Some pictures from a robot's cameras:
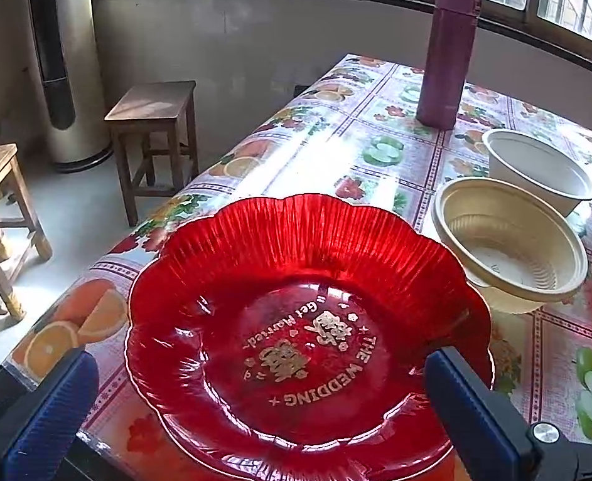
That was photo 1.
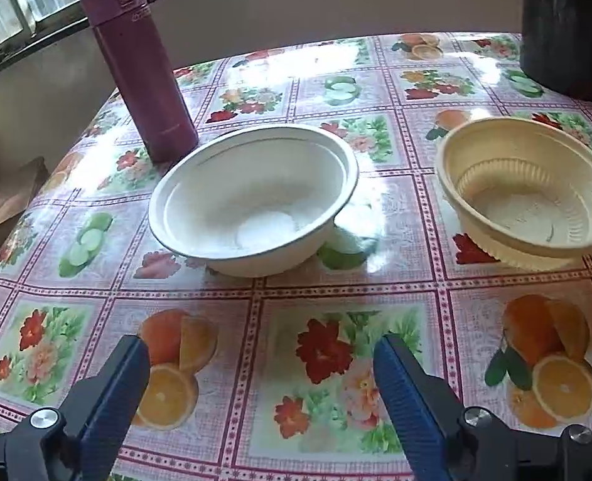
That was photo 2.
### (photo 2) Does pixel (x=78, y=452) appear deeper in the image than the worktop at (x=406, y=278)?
no

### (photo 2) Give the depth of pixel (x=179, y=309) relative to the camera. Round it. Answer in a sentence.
By my estimate, pixel (x=179, y=309) is 26 cm from the camera.

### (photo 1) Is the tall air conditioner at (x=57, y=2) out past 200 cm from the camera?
no

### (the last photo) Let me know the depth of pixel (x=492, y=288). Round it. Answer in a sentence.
Pixel (x=492, y=288) appears at a camera distance of 23 cm.

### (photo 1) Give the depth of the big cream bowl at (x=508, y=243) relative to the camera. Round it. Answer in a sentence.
The photo places the big cream bowl at (x=508, y=243) at a depth of 33 cm.

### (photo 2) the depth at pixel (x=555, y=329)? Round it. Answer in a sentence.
From where the picture was taken, pixel (x=555, y=329) is about 20 cm away.

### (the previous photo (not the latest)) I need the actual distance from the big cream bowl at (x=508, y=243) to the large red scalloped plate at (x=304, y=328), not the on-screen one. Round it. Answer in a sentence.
The big cream bowl at (x=508, y=243) and the large red scalloped plate at (x=304, y=328) sit about 22 cm from each other.

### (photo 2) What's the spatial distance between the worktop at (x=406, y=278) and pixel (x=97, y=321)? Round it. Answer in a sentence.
The distance of the worktop at (x=406, y=278) from pixel (x=97, y=321) is about 23 cm.

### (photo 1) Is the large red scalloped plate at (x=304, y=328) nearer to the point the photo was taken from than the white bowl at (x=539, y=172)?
yes

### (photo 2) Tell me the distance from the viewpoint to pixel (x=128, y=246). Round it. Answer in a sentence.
Pixel (x=128, y=246) has a depth from the camera of 32 cm.

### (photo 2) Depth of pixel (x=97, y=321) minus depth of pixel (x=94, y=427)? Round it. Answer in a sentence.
Along the viewing axis, pixel (x=97, y=321) lies beyond pixel (x=94, y=427) by 20 cm.

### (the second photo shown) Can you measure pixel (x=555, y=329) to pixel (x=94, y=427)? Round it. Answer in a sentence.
The vector from pixel (x=555, y=329) to pixel (x=94, y=427) has a length of 25 cm.

